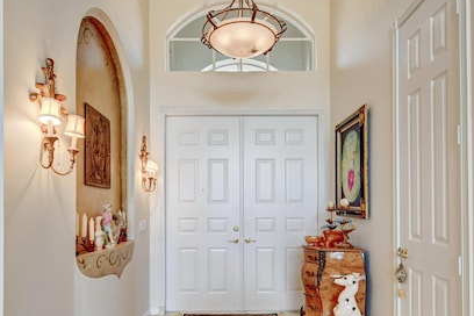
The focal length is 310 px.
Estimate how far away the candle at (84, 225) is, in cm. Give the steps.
Edges: (85, 213), (83, 238)
Real size ≈ 18.9 cm
Size in pixels = √((85 - 83)² + (238 - 213)²) = 25 px
Distance from the camera = focal length · real size / size in pixels = 310 · 18.9 / 25 = 234.4 cm
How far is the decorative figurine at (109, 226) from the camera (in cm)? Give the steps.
Edges: (105, 204), (110, 247)
Real size ≈ 34.7 cm
Size in pixels = √((110 - 105)² + (247 - 204)²) = 43 px
Distance from the camera = focal length · real size / size in pixels = 310 · 34.7 / 43 = 250.2 cm
